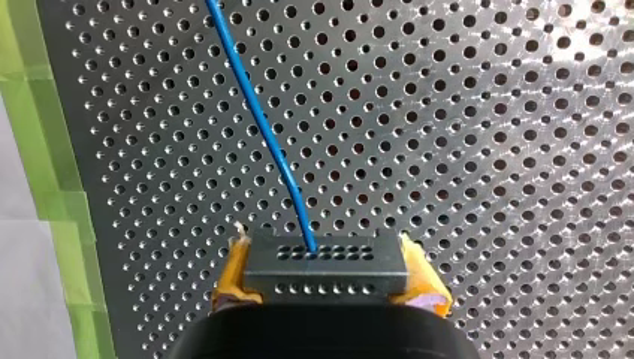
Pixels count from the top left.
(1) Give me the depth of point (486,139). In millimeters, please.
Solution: 323 mm
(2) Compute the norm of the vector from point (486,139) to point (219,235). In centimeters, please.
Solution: 22.2 cm
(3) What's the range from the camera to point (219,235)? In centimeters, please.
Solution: 37.5 cm
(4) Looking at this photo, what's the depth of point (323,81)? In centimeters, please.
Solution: 32.7 cm
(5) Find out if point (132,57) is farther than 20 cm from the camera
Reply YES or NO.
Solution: YES
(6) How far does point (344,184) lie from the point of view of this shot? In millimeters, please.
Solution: 347 mm
